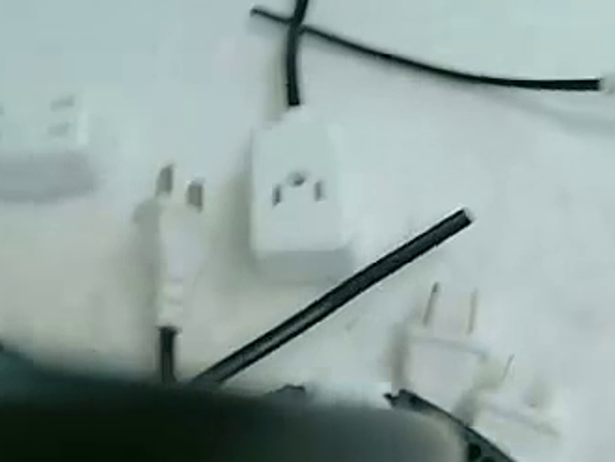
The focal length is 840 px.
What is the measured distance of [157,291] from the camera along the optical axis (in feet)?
0.778

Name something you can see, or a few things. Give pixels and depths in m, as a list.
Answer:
- loose white two-prong plug [446,338]: 0.223 m
- socket block [291,189]: 0.244 m

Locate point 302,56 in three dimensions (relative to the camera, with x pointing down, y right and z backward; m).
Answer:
(-0.061, -0.001, -0.303)

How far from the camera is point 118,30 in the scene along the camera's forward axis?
12.58 inches

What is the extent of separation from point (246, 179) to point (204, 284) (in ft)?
0.131

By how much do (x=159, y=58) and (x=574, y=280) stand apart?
0.541 feet

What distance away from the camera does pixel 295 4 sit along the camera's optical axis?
313 millimetres

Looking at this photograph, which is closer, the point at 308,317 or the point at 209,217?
the point at 308,317

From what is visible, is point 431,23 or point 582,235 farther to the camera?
point 431,23

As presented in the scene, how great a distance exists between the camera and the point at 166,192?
0.833ft

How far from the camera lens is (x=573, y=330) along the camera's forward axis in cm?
23.0

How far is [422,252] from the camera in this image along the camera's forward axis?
0.248 m

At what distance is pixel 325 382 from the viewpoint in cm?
22.8

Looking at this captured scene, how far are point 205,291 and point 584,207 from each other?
117mm

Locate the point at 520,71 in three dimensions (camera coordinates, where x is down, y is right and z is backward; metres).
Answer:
(-0.055, 0.073, -0.289)

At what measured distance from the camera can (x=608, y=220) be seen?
9.83 inches

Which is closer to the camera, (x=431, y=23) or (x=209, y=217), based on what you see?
(x=209, y=217)

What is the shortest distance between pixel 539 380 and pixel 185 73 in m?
0.163
